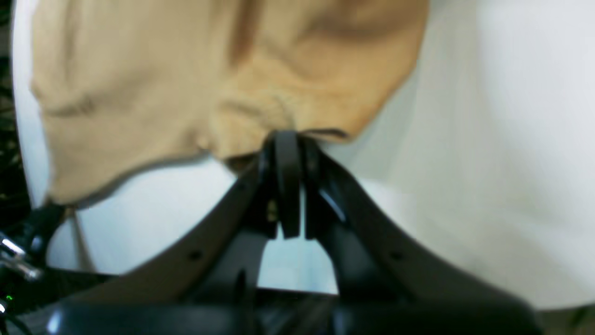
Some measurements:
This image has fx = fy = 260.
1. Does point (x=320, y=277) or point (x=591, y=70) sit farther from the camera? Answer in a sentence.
That would be point (x=320, y=277).
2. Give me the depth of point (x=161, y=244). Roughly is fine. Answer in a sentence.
It's 0.26 metres away.
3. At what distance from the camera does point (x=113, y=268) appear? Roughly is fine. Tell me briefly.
Around 0.34 metres.
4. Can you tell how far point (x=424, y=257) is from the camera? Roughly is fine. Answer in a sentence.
Its depth is about 0.06 metres.
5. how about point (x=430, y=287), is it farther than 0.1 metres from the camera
No.
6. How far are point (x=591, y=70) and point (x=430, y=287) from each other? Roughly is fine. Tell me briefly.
Close to 0.10 metres.
